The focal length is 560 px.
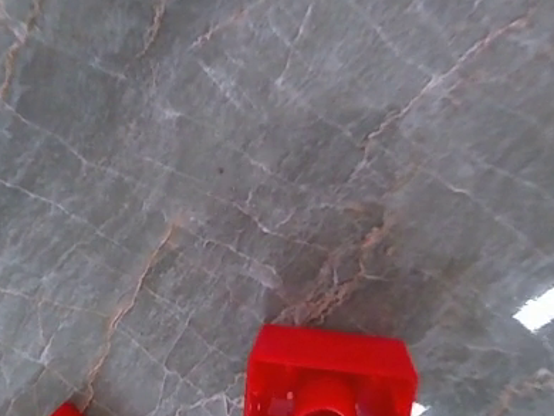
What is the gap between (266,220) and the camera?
0.405 feet

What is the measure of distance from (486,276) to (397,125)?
3.8cm

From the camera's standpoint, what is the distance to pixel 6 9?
0.124m

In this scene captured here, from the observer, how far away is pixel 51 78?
125 mm

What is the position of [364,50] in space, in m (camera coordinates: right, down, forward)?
(0.018, -0.033, 0.118)

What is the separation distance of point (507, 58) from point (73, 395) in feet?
0.408

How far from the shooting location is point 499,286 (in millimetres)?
120

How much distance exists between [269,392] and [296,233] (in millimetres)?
36

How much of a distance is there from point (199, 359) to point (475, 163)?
7.6cm

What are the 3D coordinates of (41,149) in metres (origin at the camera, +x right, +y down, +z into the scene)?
(-0.053, -0.013, 0.127)

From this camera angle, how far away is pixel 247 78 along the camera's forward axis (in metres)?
0.121

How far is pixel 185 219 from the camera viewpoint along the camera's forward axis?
0.125 metres

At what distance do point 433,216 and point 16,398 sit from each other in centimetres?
10.9

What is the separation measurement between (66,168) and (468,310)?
3.76 inches

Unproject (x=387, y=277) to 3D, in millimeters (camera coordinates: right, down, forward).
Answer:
(24, 16, 122)

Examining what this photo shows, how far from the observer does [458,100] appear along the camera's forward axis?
0.118 metres

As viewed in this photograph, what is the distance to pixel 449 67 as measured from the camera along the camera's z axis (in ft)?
0.384

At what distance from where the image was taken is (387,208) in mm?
121
